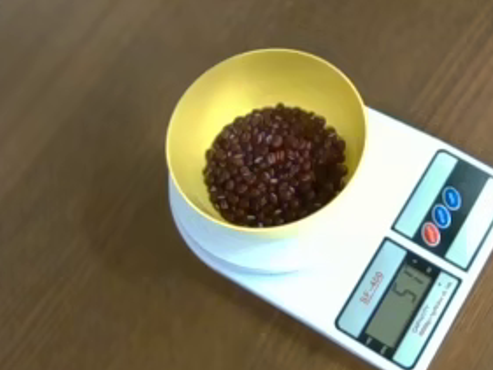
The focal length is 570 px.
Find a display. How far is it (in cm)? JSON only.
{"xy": [406, 293], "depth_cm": 36.0}
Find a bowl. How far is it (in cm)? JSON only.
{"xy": [269, 78], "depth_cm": 35.9}
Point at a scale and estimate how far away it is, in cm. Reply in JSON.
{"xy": [371, 279], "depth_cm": 36.0}
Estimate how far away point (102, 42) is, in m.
0.48
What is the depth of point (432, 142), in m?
0.39
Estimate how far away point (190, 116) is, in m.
0.35
